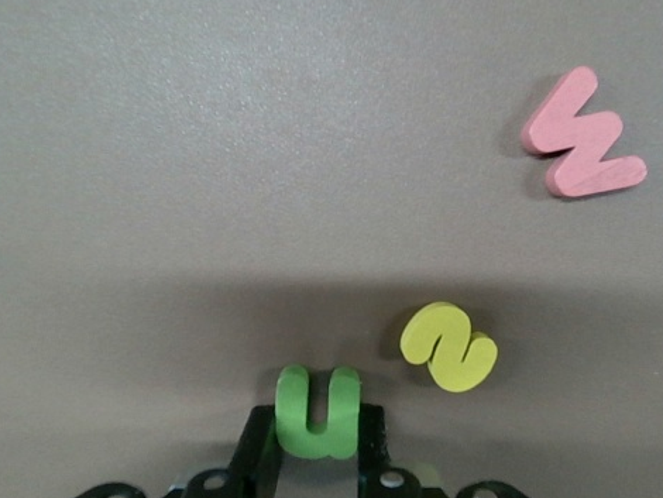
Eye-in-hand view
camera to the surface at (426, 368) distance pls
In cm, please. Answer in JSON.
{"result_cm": 15.8}

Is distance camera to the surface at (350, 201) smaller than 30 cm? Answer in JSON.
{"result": true}

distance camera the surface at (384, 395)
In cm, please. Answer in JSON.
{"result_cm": 15.9}

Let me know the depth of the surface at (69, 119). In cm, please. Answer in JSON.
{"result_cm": 15.1}

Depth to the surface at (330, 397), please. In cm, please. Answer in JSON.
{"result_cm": 15.2}

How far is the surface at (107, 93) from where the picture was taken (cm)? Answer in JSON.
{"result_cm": 15.0}

